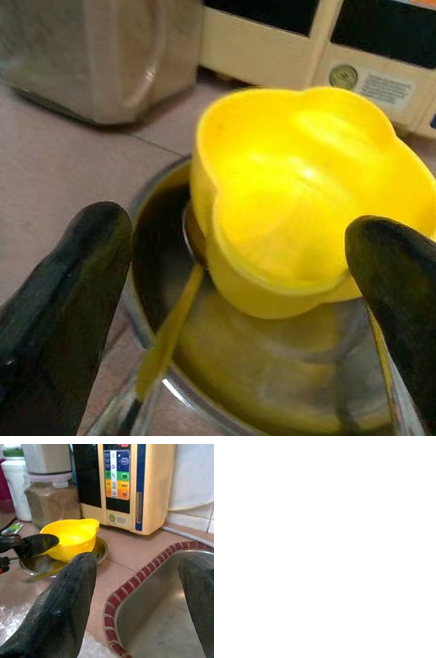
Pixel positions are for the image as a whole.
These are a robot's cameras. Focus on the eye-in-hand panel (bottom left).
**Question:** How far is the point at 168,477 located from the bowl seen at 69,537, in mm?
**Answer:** 268 millimeters.

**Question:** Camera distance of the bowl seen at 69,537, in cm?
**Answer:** 39.0 centimeters.

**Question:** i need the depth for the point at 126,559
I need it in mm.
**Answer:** 375 millimeters.

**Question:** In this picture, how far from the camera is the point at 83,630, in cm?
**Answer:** 7.8 centimeters.

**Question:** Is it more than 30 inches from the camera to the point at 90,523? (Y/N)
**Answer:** N.

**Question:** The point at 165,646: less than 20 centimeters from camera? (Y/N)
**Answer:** N.

